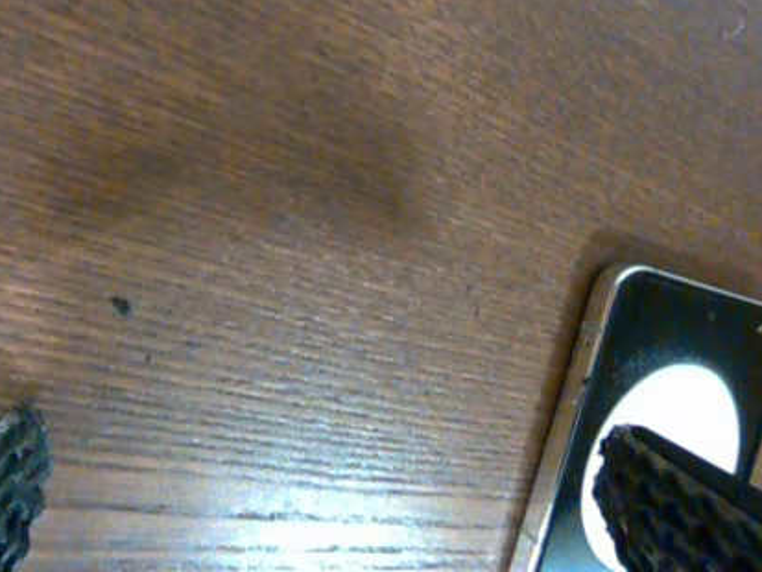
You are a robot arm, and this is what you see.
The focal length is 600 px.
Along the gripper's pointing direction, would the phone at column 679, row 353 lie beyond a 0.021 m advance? Yes
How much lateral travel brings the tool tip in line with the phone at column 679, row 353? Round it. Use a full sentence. In the left-right direction, the phone at column 679, row 353 is displaced from the claw by 0.09 m to the right.
